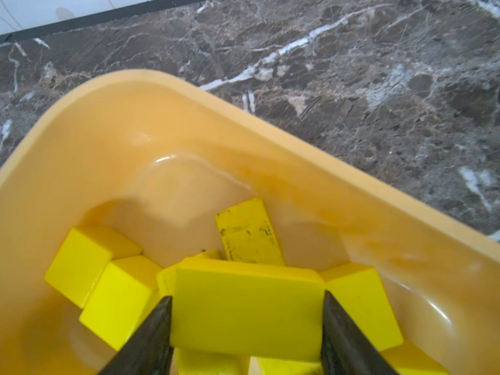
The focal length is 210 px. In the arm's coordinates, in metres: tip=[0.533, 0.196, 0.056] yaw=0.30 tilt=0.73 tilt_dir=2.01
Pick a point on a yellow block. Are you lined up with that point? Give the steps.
Yellow block: at (247, 320)
Spot straight below the gripper: (246, 304)
Gap right in the image ≈ 0.002 m
Gap up in the image ≈ -0.003 m
Image right, in the arm's axes = (cos(yaw), sin(yaw)) = (cos(0.30), sin(0.30)) = (0.955, 0.296)
Image up, in the arm's axes = (-sin(yaw), cos(yaw)) = (-0.296, 0.955)
Move = gap right × image right + gap up × image up = 0.002 × (0.955, 0.296) + (-0.003) × (-0.296, 0.955) = (0.003, -0.002) m
Goal = tip + move = (0.533, 0.196) + (0.003, -0.002) = (0.536, 0.194) m
Length of the move = √(0.003² + (-0.002)²) = 0.004 m
Lined up (within 0.02 m)? 0.004 < 0.02, so yes
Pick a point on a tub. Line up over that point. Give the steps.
Tub: at (106, 125)
Spot straight below the gripper: (246, 304)
Gap right in the image ≈ -0.071 m
Gap up in the image ≈ 0.078 m
Image right, in the arm's axes = (cos(yaw), sin(yaw)) = (cos(0.30), sin(0.30)) = (0.955, 0.296)
Image up, in the arm's axes = (-sin(yaw), cos(yaw)) = (-0.296, 0.955)
Move = gap right × image right + gap up × image up = -0.071 × (0.955, 0.296) + 0.078 × (-0.296, 0.955) = (-0.091, 0.053) m
Goal = tip + move = (0.533, 0.196) + (-0.091, 0.053) = (0.442, 0.249) m
Length of the move = √((-0.091)² + 0.053²) = 0.105 m
Lined up before the move (within 0.02 m)? 0.105 ≥ 0.02, so no
